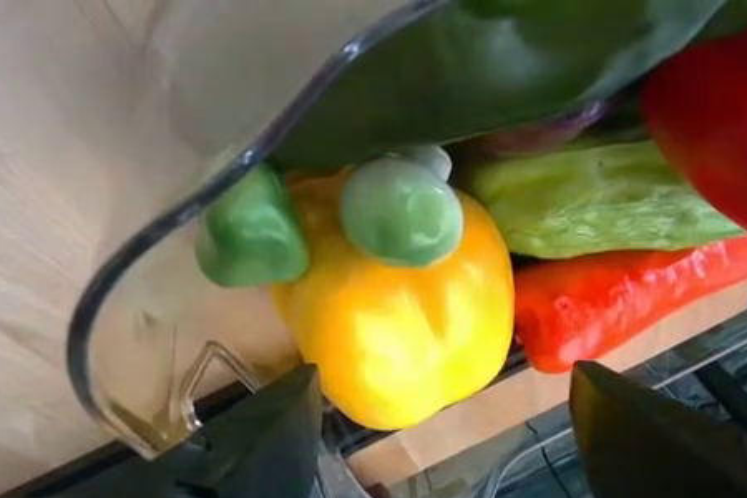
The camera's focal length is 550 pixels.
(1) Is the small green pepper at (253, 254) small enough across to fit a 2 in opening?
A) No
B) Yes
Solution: B
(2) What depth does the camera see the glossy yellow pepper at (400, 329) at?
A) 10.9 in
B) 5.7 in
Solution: B
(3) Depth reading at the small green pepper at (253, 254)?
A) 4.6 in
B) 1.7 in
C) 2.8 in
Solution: A
